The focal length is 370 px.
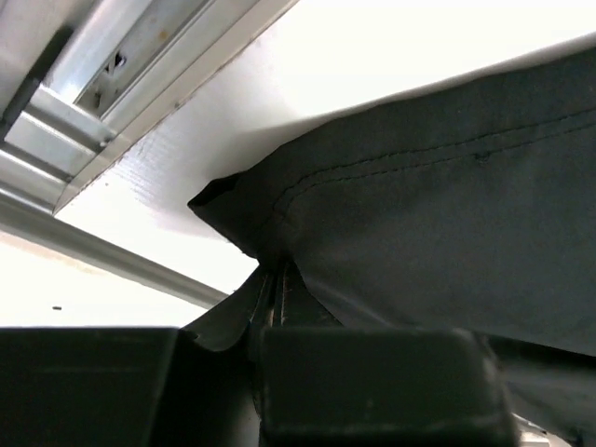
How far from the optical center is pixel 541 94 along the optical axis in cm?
9.5

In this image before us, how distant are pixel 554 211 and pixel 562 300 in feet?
0.22

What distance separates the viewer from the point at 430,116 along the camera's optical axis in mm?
103

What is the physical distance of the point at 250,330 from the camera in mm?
77

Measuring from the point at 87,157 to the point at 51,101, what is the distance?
0.082ft

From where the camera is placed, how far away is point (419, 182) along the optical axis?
0.394 feet

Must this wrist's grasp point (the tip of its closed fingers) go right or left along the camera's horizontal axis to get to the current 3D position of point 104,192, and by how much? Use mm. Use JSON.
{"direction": "left", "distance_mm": 64}

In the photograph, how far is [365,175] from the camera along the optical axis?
0.388ft

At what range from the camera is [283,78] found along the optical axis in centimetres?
9.0

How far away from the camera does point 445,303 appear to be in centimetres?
17.8

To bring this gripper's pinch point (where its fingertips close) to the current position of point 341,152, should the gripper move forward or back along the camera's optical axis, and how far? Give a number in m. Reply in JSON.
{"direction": "back", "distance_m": 0.038}

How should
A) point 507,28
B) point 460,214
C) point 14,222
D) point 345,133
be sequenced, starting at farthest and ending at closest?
point 14,222 > point 460,214 > point 345,133 > point 507,28

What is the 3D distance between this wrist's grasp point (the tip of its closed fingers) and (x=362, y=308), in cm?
5.5

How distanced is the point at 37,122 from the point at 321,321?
4.90 inches

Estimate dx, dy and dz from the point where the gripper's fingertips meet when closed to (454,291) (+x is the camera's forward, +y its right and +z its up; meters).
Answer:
(0.020, 0.082, -0.014)

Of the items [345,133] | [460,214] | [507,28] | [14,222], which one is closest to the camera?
[507,28]

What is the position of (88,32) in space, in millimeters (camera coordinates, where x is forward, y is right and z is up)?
(104, -58, 56)

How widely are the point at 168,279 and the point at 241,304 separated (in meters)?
0.13

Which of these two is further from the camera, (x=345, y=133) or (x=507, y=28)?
(x=345, y=133)

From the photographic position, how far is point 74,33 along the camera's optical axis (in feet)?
0.35

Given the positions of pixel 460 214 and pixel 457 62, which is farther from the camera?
pixel 460 214

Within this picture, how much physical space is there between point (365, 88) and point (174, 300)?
0.17 metres

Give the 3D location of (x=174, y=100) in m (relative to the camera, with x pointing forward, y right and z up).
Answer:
(0.101, -0.032, 0.035)

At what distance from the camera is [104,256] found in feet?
0.61

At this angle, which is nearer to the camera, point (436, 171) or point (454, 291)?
point (436, 171)

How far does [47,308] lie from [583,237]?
0.29 meters

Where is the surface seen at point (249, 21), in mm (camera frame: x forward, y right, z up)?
(84, -10, 48)
